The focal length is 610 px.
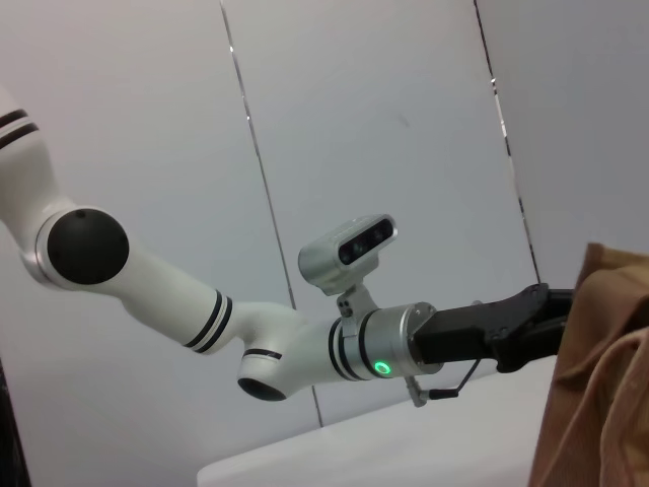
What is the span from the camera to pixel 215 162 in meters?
0.899

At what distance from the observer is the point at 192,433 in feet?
2.948

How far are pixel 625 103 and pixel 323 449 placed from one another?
0.591 meters

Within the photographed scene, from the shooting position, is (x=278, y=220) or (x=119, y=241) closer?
(x=119, y=241)

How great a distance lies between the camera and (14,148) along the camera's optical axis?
50.8cm

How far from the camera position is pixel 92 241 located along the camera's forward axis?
0.529 meters

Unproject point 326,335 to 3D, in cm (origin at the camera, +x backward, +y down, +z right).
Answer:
(-58.7, 8.7, -0.5)

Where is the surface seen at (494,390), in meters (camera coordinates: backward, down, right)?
(-0.924, 0.217, 0.244)

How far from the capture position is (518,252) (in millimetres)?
989

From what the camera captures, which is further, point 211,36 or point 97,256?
point 211,36

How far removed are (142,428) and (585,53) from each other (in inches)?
30.90

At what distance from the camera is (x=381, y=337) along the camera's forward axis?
541 millimetres

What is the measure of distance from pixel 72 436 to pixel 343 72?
65.5 cm

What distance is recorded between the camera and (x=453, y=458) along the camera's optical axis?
73.7cm

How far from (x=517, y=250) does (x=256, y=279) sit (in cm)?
42.0

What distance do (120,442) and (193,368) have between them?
142mm

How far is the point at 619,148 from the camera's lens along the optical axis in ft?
2.571

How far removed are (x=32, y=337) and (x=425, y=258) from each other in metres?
0.579

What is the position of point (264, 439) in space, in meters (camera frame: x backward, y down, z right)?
(-0.919, 0.290, -0.100)

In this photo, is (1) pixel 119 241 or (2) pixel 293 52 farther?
(2) pixel 293 52

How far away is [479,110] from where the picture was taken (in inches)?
38.29
